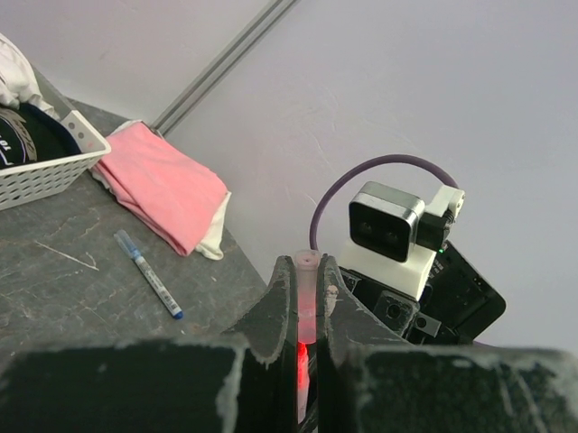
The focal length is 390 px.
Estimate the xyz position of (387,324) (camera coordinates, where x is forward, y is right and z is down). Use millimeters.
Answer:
(218, 56, 61)

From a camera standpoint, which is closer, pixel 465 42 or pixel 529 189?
pixel 529 189

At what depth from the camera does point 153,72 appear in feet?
2.501

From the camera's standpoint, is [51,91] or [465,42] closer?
[51,91]

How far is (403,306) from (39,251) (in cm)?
36.7

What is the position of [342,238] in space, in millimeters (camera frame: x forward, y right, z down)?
(743, 104, 42)

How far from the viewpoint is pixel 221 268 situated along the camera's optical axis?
0.660 meters

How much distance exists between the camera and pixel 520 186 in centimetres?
63.3

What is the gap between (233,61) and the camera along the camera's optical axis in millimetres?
828

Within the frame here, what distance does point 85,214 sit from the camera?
494 millimetres

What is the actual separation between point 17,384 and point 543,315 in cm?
74.7

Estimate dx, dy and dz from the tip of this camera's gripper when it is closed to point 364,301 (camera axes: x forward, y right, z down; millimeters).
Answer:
(90, 39, 34)

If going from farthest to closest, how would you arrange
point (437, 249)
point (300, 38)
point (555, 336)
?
1. point (300, 38)
2. point (555, 336)
3. point (437, 249)

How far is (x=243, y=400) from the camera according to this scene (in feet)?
0.115

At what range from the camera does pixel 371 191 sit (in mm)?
241

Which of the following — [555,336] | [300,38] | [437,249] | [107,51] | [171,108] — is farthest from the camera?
[171,108]

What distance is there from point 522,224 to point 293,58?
535mm

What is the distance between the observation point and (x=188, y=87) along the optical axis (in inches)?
33.43

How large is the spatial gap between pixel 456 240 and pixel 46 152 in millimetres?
608

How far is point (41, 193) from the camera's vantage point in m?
0.438

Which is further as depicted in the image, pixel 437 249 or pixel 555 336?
pixel 555 336

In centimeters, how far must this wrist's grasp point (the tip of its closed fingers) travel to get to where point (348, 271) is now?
10.6

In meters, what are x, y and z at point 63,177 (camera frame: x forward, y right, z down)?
(0.438, -0.244, -0.043)

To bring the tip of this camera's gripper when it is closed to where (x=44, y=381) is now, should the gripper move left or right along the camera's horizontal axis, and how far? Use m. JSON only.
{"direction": "left", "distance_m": 0.028}

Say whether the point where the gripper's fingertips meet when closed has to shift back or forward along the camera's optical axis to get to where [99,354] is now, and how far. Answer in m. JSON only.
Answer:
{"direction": "back", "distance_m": 0.114}

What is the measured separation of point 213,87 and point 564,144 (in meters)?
0.682

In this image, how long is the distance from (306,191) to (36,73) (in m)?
0.461
